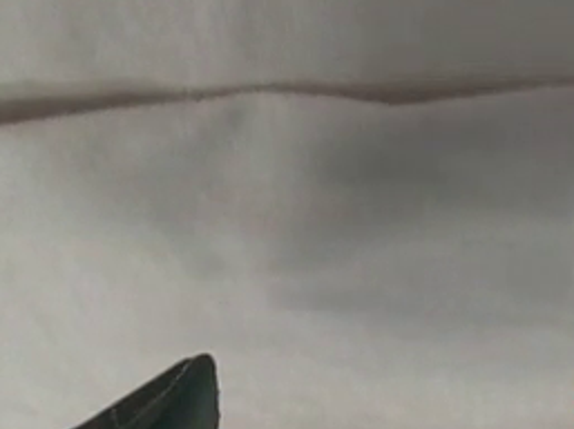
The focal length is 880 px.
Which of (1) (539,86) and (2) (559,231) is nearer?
(1) (539,86)

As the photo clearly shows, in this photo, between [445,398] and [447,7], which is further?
[445,398]

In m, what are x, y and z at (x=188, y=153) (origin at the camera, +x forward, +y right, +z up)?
(0.148, -0.016, 0.010)

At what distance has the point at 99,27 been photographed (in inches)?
5.20

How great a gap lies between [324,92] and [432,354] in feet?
0.236

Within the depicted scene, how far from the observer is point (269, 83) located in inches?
5.32

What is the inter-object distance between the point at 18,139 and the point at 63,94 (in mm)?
14

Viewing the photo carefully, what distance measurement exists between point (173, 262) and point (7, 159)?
0.035 m

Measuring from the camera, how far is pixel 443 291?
165 mm

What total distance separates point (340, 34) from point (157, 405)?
0.057 metres

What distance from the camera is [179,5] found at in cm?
12.7

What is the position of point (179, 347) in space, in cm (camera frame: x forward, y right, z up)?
(19.3, -2.3, -2.9)

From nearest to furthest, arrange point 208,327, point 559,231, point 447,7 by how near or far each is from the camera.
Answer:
1. point 447,7
2. point 559,231
3. point 208,327

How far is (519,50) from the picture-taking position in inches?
4.81

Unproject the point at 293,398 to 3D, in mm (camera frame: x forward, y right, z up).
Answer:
(204, 2, -43)

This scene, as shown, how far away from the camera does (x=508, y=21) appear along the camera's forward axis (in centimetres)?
11.9

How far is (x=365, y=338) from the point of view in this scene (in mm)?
181

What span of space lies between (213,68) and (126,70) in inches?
0.53

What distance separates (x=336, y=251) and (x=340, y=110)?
34 millimetres

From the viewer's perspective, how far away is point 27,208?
0.166 m

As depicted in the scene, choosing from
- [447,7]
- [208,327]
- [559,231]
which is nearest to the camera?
[447,7]

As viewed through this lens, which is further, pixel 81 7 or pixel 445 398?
pixel 445 398

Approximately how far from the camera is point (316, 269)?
166mm
